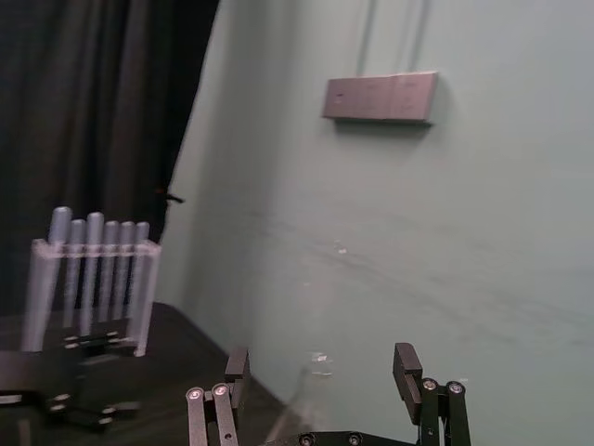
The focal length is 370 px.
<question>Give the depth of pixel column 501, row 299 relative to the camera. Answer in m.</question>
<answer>About 0.606 m</answer>
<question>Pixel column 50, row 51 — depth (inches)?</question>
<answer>About 36.8 in</answer>
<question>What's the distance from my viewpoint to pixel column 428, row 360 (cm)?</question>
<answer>About 68.7 cm</answer>
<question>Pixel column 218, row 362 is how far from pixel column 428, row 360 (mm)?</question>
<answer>About 393 mm</answer>
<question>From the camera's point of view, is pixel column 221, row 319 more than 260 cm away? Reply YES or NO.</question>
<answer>NO</answer>
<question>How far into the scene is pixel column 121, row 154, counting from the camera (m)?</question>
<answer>About 0.978 m</answer>
